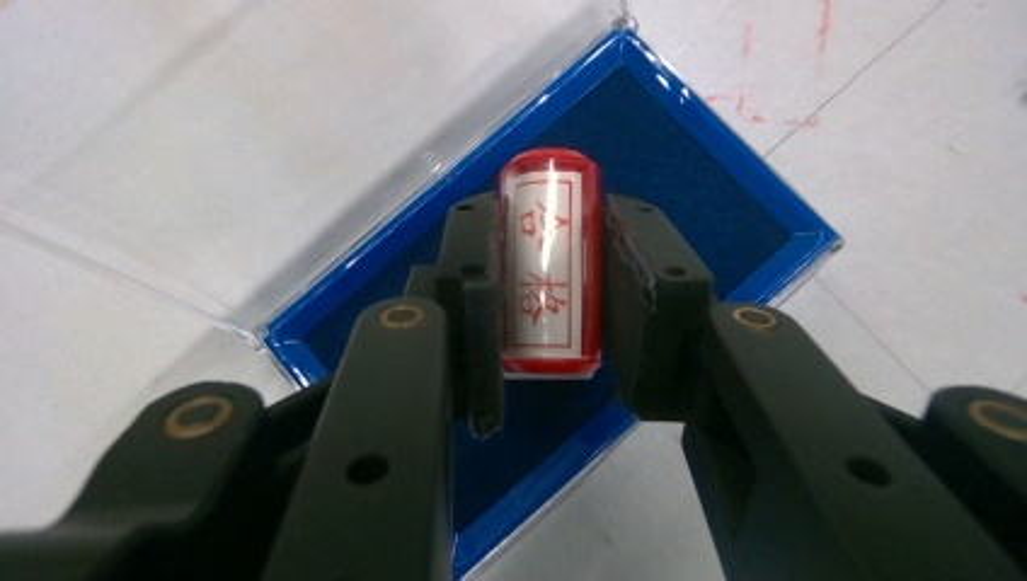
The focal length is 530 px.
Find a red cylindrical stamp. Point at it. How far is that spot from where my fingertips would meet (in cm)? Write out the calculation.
Where the fingertips would meet: pixel (536, 268), depth ≈ 10.8 cm
Red cylindrical stamp: pixel (551, 202), depth ≈ 10.6 cm
Forward = object depth − fingertip depth = 10.6 − 10.8 = -0.2 cm
Right of the fingertips ≈ 0.3 cm
Down from the fingertips ≈ -1.3 cm
Distance = √(forward² + right² + down²) = √((-0.2)² + 0.3² + (-1.3)²) = 1.3 cm
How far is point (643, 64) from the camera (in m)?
0.143
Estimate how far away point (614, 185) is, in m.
0.142
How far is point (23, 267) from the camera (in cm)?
16.3
